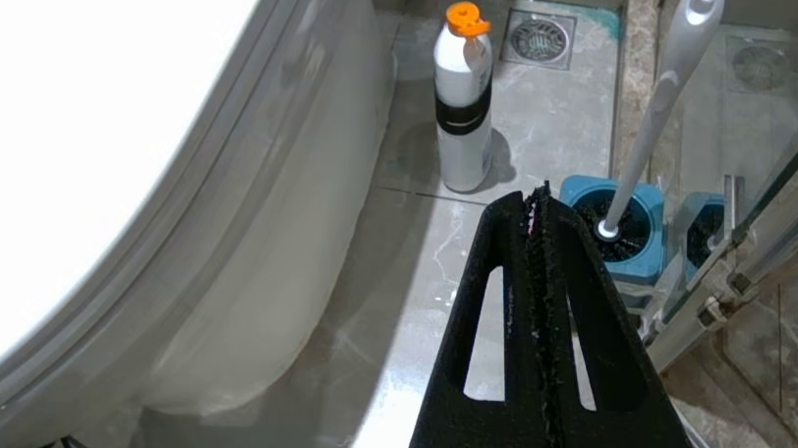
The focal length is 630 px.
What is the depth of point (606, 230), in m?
0.579
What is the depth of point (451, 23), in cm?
56.5
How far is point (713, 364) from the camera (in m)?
0.664
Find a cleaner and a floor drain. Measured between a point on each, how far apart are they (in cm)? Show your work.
Cleaner: at (465, 49), depth ≈ 58.1 cm
Floor drain: at (539, 34), depth ≈ 90.4 cm
Offset across the image ≈ 16.3 cm
Depth offset = 90.4 − 58.1 = 32.3 cm
Straight-line distance = √(offset across the image² + depth offset²) = √(16.3² + 32.3²) = 36.2 cm
